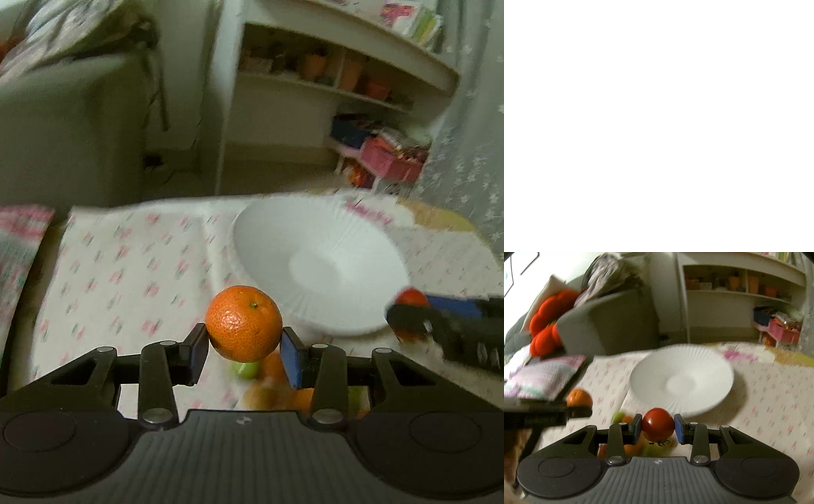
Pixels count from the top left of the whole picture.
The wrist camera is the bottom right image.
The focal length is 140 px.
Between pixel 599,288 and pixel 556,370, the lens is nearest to pixel 556,370.
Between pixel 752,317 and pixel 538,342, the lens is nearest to pixel 538,342.
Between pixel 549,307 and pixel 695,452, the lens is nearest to pixel 695,452.
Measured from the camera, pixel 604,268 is 563 millimeters away.
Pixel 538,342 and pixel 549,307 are 205 millimeters apart.
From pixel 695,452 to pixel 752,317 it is 1419 millimeters.
